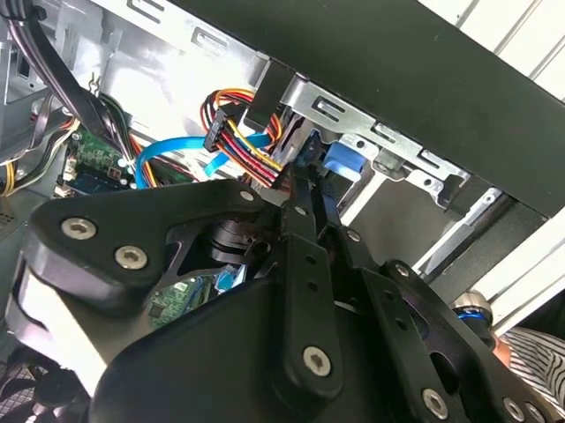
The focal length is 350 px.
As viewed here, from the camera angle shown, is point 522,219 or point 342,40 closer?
point 342,40

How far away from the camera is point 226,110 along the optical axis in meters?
0.149

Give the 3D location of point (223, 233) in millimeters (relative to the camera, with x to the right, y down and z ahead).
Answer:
(-17, 7, 105)

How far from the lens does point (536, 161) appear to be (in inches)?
5.11

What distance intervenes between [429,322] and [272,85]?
0.092m

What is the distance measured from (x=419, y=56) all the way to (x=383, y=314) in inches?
3.22

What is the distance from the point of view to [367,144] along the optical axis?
14.3cm

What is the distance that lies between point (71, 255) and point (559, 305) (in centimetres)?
82.5

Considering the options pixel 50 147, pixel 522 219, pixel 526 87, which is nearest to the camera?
pixel 526 87

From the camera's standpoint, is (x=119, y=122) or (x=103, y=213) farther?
(x=119, y=122)

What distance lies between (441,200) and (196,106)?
0.220 meters

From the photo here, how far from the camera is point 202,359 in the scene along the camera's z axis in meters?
0.062

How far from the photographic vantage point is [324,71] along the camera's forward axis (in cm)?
11.5

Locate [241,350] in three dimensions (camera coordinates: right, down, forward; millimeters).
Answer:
(-8, 27, 67)

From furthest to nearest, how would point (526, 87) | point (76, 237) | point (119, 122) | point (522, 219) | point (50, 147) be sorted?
1. point (50, 147)
2. point (119, 122)
3. point (522, 219)
4. point (526, 87)
5. point (76, 237)

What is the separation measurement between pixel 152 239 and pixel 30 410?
0.352 m

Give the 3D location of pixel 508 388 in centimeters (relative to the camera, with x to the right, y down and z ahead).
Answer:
(5.4, 4.3, 8.2)

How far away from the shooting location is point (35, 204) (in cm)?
32.9

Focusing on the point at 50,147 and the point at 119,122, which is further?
the point at 50,147

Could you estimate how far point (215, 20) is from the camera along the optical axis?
108 mm

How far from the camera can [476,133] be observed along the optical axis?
0.124 m

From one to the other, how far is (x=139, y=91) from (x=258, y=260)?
9.59 inches

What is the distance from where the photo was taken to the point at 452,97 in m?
0.118
